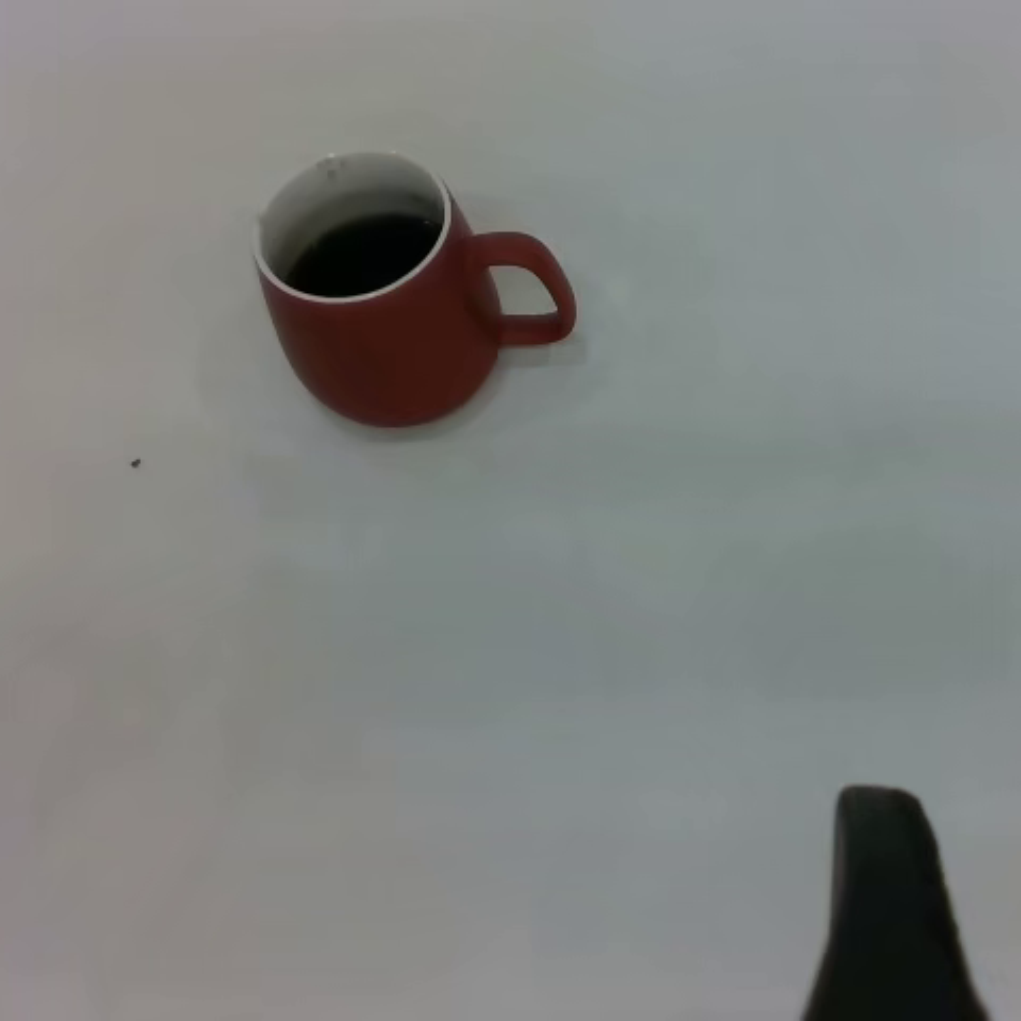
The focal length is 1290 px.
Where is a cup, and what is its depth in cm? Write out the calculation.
Pixel: (381, 320)
Edge pixels: (323, 160), (476, 393)
Size in the image = √((476 − 323)² + (393 − 160)²) = 279 px
True size ≈ 11.7 cm
Distance = focal length × true size ÷ size in the image = 1290 × 11.7 ÷ 279 = 54.1 cm
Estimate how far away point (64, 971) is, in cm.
46.4
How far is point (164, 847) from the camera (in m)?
0.485
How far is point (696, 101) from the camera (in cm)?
66.6
